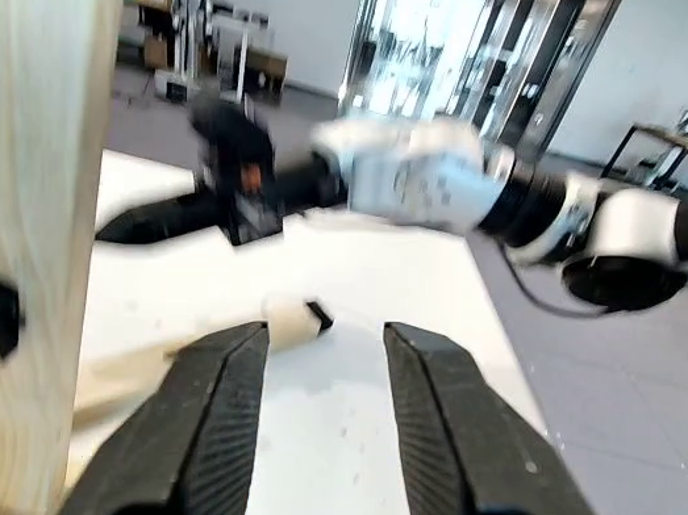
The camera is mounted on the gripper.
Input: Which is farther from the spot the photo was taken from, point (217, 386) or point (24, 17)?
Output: point (24, 17)
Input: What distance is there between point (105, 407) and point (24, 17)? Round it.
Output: 0.22 m
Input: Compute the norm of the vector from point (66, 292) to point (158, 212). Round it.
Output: 0.13 m
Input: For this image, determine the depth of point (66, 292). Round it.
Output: 0.13 m
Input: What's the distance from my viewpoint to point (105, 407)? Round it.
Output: 0.24 m
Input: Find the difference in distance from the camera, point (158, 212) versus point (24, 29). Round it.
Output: 0.14 m
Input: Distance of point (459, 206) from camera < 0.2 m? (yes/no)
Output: no
